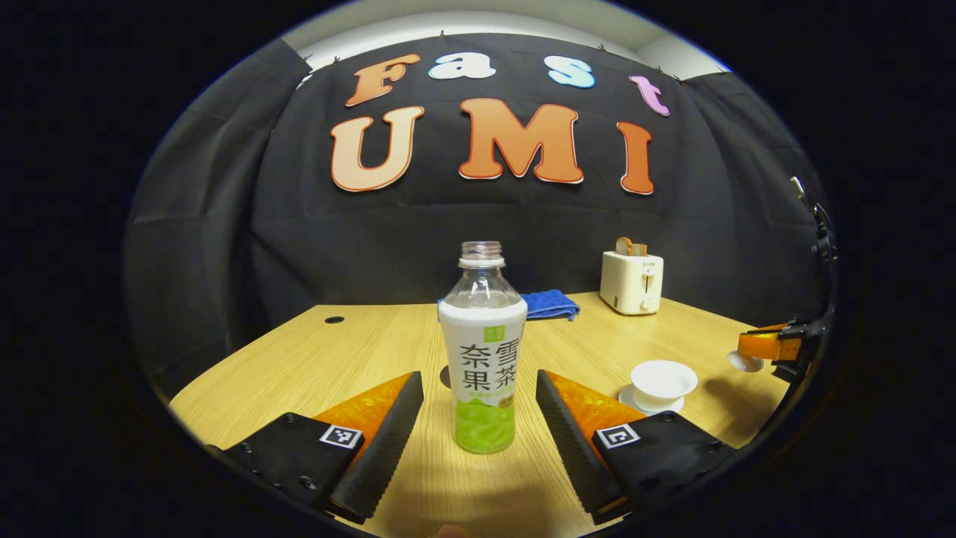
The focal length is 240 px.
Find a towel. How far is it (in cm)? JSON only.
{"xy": [549, 303], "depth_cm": 57.1}
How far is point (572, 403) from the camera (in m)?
0.10
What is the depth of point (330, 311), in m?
0.58
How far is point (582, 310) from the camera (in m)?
0.57
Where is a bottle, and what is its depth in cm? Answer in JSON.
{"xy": [482, 308], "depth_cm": 14.0}
